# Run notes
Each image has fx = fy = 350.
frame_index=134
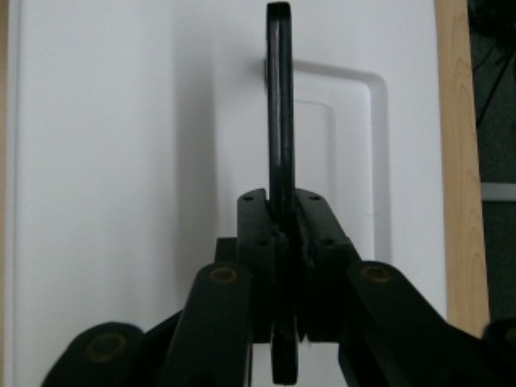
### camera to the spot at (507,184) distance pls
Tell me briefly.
Roughly 1320 millimeters.

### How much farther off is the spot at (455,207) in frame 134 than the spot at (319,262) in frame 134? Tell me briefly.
About 306 millimeters.

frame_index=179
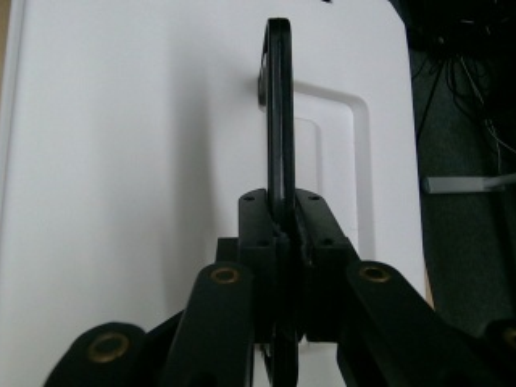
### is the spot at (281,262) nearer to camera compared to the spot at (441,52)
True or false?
true

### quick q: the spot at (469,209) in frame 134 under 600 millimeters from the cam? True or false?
true

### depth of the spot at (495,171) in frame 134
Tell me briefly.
Its depth is about 1335 millimeters.

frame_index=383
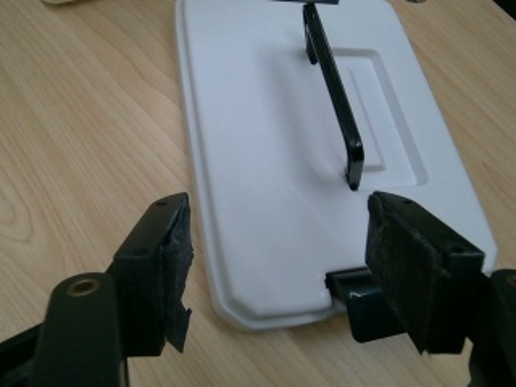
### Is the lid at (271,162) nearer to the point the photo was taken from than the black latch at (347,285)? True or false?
false

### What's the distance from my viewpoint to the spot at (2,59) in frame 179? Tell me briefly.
The spot at (2,59) in frame 179 sits about 285 millimeters away.

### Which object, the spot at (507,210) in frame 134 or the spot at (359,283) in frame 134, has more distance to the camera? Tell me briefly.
Probably the spot at (507,210) in frame 134.

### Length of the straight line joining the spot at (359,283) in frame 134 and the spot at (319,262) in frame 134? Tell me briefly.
About 10 millimeters, straight-line.

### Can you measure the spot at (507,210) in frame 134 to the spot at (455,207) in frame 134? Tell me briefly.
roughly 1220 millimeters

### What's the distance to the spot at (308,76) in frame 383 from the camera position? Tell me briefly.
Somewhere near 238 millimeters.

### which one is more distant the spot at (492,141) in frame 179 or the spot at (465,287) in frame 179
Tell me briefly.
Farther: the spot at (492,141) in frame 179

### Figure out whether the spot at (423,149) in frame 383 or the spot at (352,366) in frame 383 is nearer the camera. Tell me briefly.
The spot at (352,366) in frame 383 sits closer.

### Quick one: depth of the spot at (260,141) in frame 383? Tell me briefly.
Somewhere near 208 millimeters.

